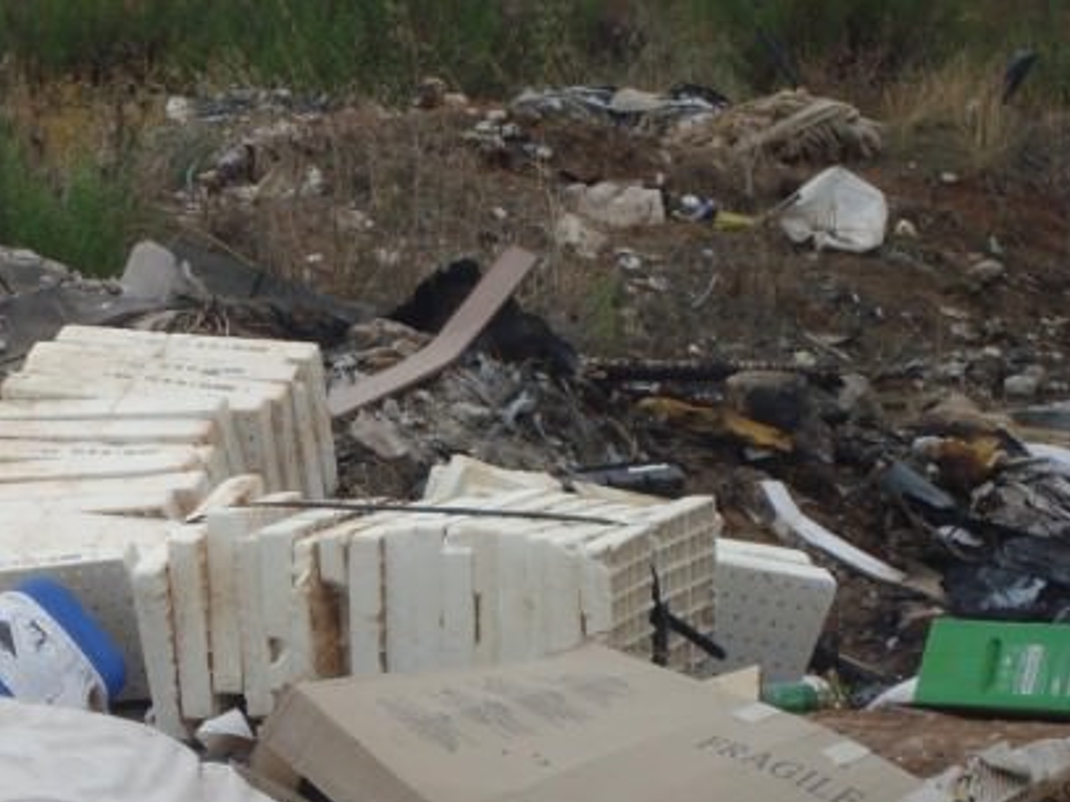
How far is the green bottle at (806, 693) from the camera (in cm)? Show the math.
Opposite edges: (762, 700), (836, 687)
Physical size ≈ 21.3 cm
Size in the image = √((836 − 762)² + (700 − 687)²) = 75 px
Focal length ≈ 6000 px
Distance = focal length × physical size ÷ size in the image = 6000 × 21.3 ÷ 75 = 1704.0 cm
